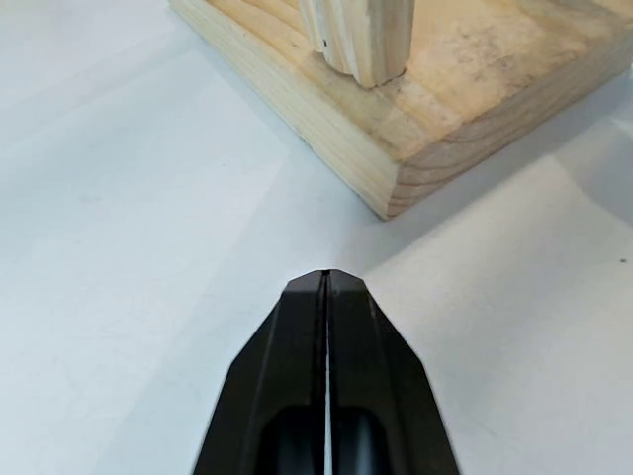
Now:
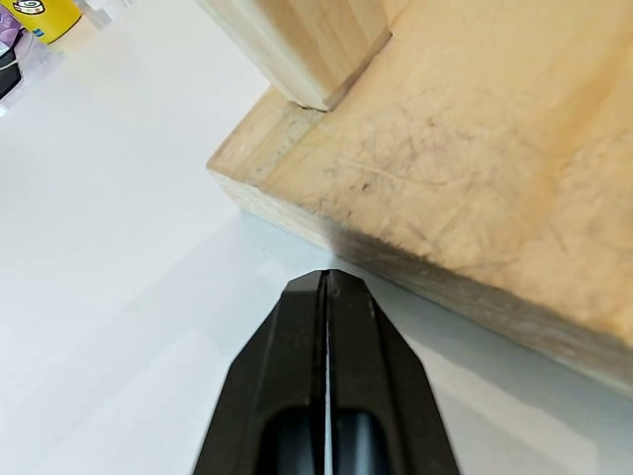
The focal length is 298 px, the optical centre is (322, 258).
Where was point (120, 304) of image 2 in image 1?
[82, 201]
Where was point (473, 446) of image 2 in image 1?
[377, 280]
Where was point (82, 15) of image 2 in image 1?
out of view
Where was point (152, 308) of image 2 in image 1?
[118, 204]
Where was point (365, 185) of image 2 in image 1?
moved
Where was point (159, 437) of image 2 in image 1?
[125, 295]
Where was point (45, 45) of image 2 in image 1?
out of view
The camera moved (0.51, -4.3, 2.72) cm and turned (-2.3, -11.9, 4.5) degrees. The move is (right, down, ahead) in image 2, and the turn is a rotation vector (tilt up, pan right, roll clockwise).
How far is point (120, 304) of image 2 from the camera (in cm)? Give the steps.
Same point in image 1: (82, 201)
Lens distortion: small
Corrected for the turn = (82, 201) rotated by (2.3, 11.9, -4.5) degrees = (166, 211)
Shift in y = 211 − 304 = -93 px
Pixels from centre = 211 − 258 = -47 px
Depth = (focal length × move down − pixels from centre × move ahead) ÷ shift = (298 × (-4.3) − (-47) × 2.72) ÷ (-93) = (-1281.4 − (-127.84)) ÷ (-93) = -1153.56 ÷ (-93) = 12.4 cm
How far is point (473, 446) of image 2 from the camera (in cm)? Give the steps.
Same point in image 1: (377, 280)
Lens distortion: small
Corrected for the turn = (377, 280) rotated by (2.3, 11.9, -4.5) degrees = (446, 262)
Shift in y = 262 − 446 = -184 px
Pixels from centre = 262 − 258 = 4 px
Depth = (focal length × move down − pixels from centre × move ahead) ÷ shift = (298 × (-4.3) − 4 × 2.72) ÷ (-184) = (-1281.4 − 10.88) ÷ (-184) = -1292.28 ÷ (-184) = 7.0 cm
